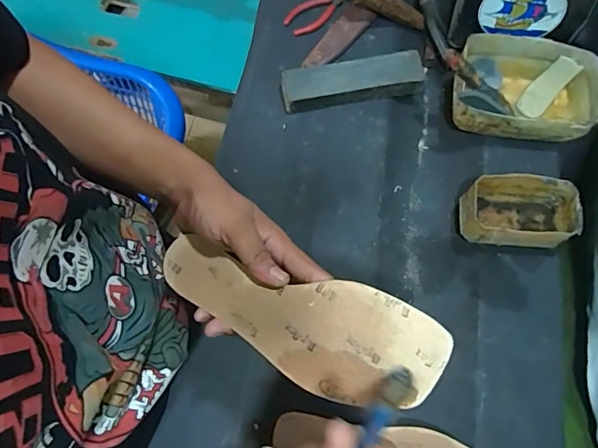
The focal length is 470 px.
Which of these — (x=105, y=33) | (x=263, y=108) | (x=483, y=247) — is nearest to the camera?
(x=483, y=247)

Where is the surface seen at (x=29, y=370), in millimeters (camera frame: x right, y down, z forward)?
(-148, 80, 259)

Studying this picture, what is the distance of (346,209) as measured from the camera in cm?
62.9

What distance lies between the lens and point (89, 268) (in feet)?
1.135

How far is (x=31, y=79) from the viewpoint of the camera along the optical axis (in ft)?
1.287

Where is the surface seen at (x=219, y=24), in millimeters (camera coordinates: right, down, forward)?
(-178, -449, 1063)

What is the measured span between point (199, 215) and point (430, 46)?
533mm

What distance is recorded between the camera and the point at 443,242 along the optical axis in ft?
2.089

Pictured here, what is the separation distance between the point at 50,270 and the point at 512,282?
51.7 centimetres

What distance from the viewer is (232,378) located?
1.785 ft

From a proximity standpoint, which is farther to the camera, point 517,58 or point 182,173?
point 517,58

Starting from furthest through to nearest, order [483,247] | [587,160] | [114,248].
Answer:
[587,160] → [483,247] → [114,248]

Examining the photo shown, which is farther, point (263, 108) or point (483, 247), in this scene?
point (263, 108)

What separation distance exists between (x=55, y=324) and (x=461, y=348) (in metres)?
0.461

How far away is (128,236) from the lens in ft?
1.320

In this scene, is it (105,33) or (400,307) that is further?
(105,33)

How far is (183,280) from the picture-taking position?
407 millimetres

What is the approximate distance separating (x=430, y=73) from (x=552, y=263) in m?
0.336

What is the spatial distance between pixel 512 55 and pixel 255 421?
1.928ft

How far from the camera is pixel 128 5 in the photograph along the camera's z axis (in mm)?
1070

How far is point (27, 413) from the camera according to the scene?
0.842 feet

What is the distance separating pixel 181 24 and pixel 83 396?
956 millimetres

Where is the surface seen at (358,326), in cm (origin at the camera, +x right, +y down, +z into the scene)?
(4.3, 7.4, 33.9)
